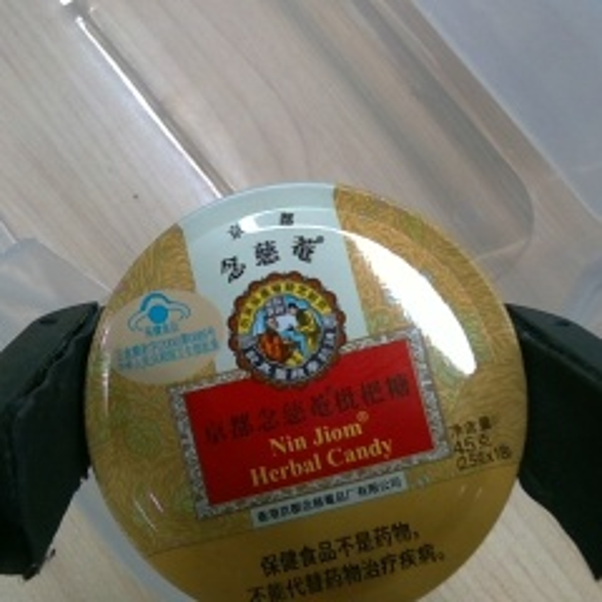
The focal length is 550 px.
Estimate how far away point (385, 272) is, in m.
0.081
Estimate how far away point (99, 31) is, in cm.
22.1
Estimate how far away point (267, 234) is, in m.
0.081
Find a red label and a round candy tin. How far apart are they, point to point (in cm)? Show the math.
Red label: pixel (282, 437), depth: about 8.0 cm
Round candy tin: pixel (307, 369), depth: about 8.0 cm
Gap across the image: about 1.1 cm
Depth gap = 8.0 - 8.0 = 0.0 cm
Total distance = sqrt(gap across the image^2 + depth gap^2) = sqrt(1.1^2 + 0.0^2) = 1.1 cm
